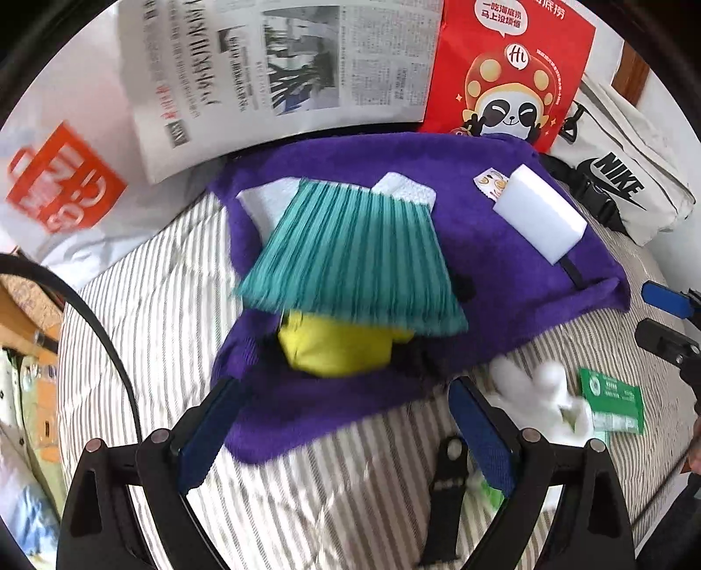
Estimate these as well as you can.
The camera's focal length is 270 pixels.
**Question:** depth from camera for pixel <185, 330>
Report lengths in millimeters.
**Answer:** 169 mm

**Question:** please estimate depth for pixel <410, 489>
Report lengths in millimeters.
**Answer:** 127 mm

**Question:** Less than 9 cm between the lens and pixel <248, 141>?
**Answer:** no

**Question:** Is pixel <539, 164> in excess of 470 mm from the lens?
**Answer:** no

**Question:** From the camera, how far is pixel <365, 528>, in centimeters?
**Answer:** 12 cm

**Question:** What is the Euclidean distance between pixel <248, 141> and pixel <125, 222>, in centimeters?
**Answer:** 13 cm

